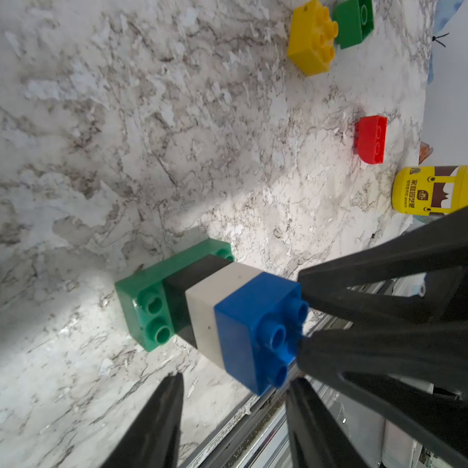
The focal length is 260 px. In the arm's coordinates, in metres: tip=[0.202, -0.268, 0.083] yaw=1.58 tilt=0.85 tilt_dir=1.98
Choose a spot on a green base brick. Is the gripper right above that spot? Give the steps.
Green base brick: pixel (146, 291)
Spot straight below the gripper: (162, 338)
Error right in the image ~ -0.006 m
Error up in the image ~ 0.023 m
Image right, in the arm's axes = (cos(yaw), sin(yaw)) = (cos(1.58), sin(1.58)) = (-0.009, 1.000)
Image up, in the arm's axes = (-sin(yaw), cos(yaw)) = (-1.000, -0.009)
Move = error right * image right + error up * image up = -0.006 * (-0.009, 1.000) + 0.023 * (-1.000, -0.009) = (-0.023, -0.006) m
Goal = tip + move = (0.202, -0.268) + (-0.023, -0.006) = (0.179, -0.274) m
Distance to move = sqrt((-0.023)**2 + (-0.006)**2) = 0.024 m
Lined up (within 0.02 m)? 0.024 >= 0.02, so no
